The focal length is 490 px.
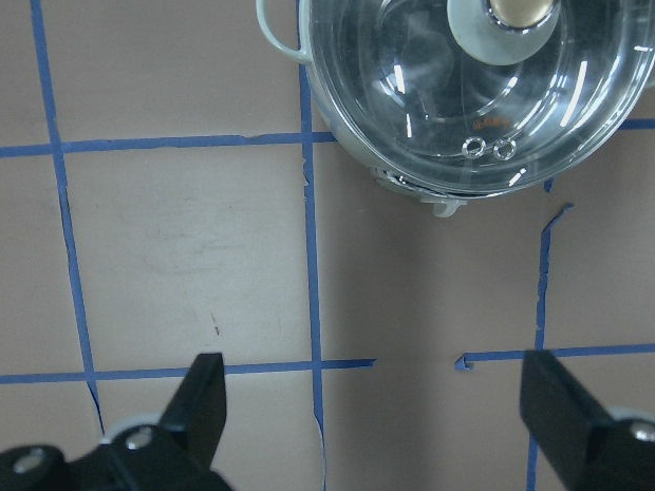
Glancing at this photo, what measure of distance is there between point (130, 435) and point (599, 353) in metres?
0.553

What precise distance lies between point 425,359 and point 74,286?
0.372m

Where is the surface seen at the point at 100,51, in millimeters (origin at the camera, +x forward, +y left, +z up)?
(459, 209, 180)

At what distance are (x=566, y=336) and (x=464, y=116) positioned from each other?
0.981ft

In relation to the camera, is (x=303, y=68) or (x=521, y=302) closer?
(x=303, y=68)

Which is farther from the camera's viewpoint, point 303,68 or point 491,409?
point 491,409

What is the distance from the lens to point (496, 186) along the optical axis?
340 millimetres

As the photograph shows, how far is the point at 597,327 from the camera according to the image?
1.723 ft

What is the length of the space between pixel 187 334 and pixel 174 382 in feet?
0.189

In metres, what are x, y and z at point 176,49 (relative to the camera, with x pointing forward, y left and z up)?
(0.460, 0.140, 0.182)

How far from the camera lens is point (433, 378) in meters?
0.535

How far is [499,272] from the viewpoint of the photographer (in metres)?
0.511

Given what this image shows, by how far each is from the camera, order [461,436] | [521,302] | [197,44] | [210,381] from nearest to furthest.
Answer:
[210,381]
[197,44]
[521,302]
[461,436]

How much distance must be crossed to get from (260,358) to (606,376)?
1.246ft

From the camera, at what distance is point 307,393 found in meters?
0.537

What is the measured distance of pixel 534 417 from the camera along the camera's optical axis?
0.441ft

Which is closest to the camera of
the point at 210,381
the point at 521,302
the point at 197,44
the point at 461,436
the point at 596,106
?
the point at 210,381

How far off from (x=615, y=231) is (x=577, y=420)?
46.4cm

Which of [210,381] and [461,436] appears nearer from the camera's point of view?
[210,381]

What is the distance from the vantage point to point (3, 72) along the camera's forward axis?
46.2 centimetres

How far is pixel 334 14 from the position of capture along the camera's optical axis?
342mm

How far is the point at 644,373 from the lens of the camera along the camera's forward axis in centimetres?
53.7

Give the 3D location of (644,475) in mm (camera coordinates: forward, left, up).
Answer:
(86, -56, -41)
